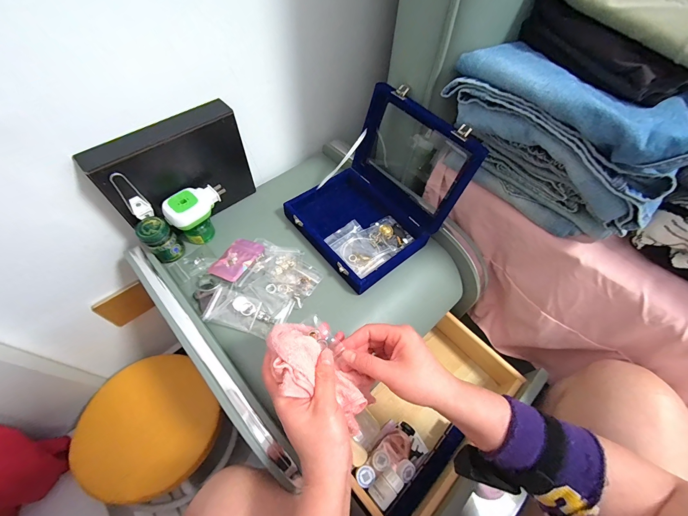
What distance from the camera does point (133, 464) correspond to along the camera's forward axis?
55.2 cm

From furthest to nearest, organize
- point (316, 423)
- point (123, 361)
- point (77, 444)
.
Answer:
point (123, 361)
point (77, 444)
point (316, 423)

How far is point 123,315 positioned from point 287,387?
49.5cm

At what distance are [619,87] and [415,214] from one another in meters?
0.284

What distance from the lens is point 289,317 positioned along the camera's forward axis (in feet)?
1.443

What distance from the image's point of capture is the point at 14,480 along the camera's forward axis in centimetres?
49.4

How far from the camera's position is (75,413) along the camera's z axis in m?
0.627

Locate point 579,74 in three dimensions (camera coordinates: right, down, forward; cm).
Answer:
(28.9, -22.5, 37.3)

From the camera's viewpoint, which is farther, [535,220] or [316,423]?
[535,220]

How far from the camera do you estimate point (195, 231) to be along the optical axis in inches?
19.01

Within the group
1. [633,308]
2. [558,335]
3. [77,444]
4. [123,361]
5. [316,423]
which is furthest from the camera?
[123,361]

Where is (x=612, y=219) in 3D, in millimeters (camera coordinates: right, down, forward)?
(322, -46, 365)

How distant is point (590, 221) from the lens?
0.410m

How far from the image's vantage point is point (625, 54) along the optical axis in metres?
0.329

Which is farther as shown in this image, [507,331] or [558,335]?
[507,331]

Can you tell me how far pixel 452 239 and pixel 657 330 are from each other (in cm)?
28.6

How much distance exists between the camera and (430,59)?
1.328ft

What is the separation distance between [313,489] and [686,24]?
568 millimetres

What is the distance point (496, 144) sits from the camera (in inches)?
17.46

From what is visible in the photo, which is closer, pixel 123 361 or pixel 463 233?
pixel 463 233

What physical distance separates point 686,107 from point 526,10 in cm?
21.7

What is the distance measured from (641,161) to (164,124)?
56.2 cm

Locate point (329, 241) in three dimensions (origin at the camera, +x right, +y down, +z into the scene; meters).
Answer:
(-0.025, -0.028, 0.512)
